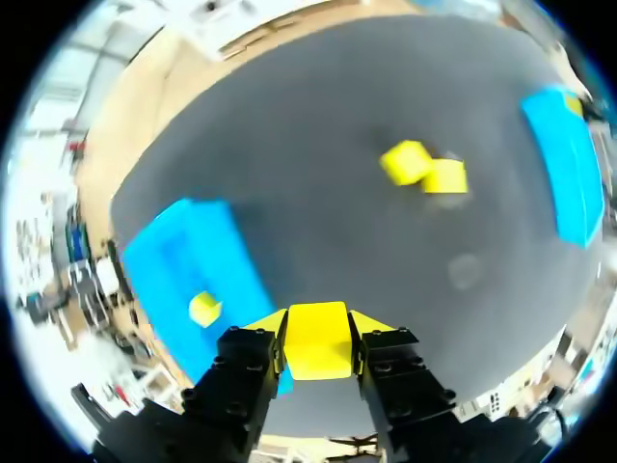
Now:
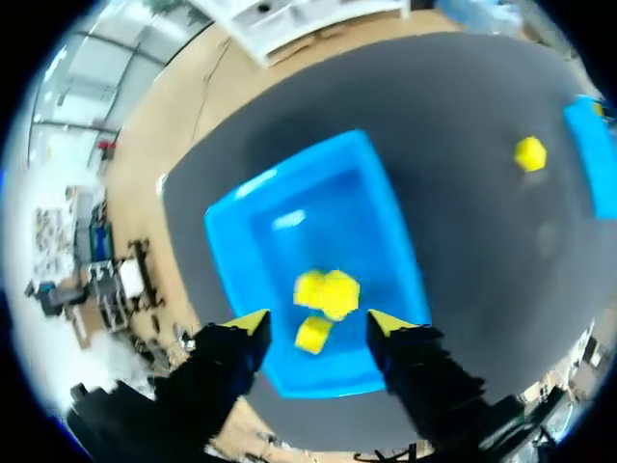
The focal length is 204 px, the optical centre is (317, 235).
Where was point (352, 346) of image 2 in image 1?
hidden
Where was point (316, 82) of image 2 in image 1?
[196, 117]
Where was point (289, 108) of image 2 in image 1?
[175, 148]
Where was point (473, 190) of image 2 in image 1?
[340, 224]
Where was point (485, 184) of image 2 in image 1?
[358, 216]
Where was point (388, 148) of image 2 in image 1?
[245, 186]
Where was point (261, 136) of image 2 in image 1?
[158, 177]
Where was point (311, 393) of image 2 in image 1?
hidden
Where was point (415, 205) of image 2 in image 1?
[268, 244]
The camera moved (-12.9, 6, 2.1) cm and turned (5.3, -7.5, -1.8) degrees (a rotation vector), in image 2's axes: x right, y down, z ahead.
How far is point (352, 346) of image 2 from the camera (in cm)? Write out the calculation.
In image 1: hidden, so can't triangulate
Estimated depth ≈ 22.6 cm
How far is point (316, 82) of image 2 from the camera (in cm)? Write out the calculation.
In image 1: (196, 117)
Lens distortion: too large to triangulate
Estimated depth ≈ 21.5 cm
